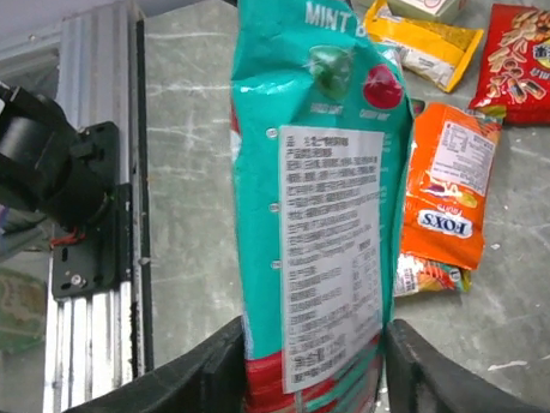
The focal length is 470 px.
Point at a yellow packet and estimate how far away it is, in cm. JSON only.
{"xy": [425, 39], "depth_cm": 46.5}
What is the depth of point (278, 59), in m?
0.095
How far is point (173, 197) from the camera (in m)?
0.488
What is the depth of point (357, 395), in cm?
14.0
